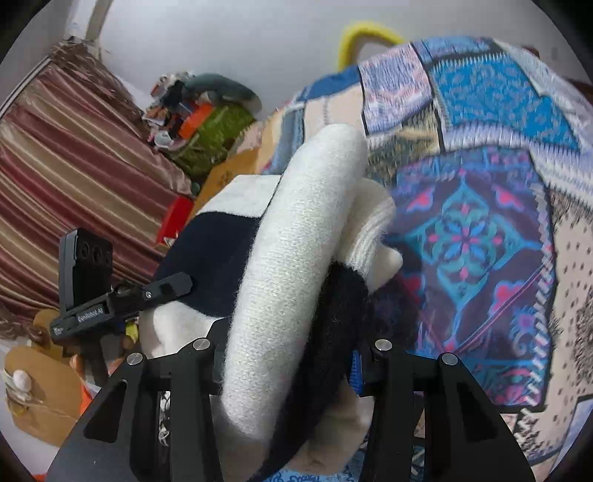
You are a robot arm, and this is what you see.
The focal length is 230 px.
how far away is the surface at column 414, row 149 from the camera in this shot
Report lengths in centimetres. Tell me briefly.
27.2 cm from the camera.
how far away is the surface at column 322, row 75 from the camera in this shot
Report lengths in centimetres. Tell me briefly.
112.7 cm from the camera.
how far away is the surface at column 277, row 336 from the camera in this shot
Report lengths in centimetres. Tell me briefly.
6.7 cm from the camera.
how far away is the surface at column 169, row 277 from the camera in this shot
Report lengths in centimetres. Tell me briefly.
16.0 cm from the camera.
